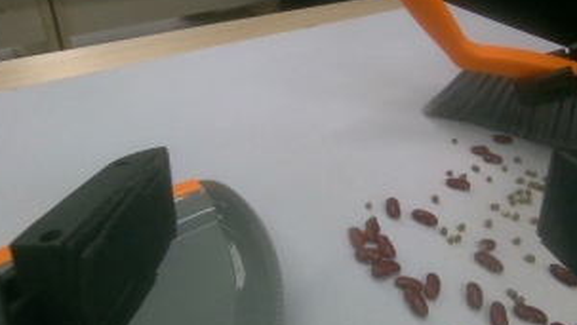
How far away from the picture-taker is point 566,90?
0.915ft

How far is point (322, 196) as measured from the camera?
267 millimetres

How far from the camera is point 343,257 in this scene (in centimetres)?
23.1

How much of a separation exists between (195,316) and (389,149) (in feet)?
0.608

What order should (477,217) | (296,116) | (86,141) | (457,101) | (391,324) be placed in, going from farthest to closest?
(457,101) > (296,116) > (86,141) > (477,217) > (391,324)

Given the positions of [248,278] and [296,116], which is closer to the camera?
[248,278]

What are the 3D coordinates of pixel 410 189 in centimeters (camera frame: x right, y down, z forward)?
(8.3, 1.8, 27.9)

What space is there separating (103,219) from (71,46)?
60.10 inches

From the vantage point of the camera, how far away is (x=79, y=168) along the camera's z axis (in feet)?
0.879

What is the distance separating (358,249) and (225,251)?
0.239ft

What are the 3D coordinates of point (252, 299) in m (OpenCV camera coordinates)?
(-0.017, 0.064, 0.199)

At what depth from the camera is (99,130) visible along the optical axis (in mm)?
300

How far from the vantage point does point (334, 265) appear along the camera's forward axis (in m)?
0.226

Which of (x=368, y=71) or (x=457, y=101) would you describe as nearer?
(x=457, y=101)

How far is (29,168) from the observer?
264 mm

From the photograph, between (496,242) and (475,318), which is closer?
(475,318)

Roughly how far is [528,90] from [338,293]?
212 millimetres

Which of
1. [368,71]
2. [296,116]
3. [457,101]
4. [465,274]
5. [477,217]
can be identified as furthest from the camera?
[368,71]

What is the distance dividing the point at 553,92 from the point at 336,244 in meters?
0.197

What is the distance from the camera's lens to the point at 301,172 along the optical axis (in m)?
0.284

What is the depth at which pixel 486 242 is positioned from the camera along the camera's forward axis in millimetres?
243

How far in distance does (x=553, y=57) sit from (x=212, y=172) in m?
0.260

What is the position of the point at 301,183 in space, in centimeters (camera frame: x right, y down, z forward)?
(0.9, 1.4, 27.5)
